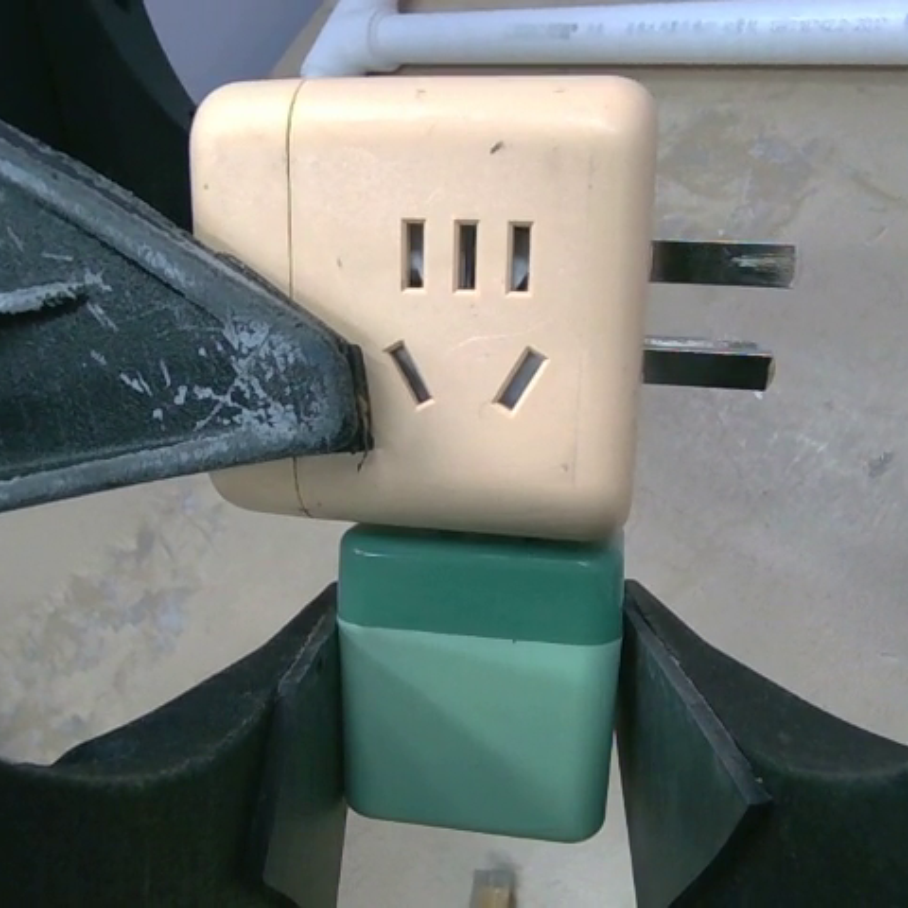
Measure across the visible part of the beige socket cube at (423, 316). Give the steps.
Physical size: about 5.4 cm
Endpoints: (423, 78), (423, 526)
Apparent size = 526 - 78 = 448 px
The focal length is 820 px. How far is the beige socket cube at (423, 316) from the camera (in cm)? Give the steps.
Depth = focal length * physical size / apparent size = 820 * 5.4 / 448 = 9.9 cm
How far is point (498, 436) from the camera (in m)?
0.099
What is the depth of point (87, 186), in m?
0.093
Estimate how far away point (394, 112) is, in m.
0.094
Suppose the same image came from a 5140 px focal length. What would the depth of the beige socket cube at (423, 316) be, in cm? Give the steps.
Depth = focal length * physical size / apparent size = 5140 * 5.4 / 448 = 62.0 cm
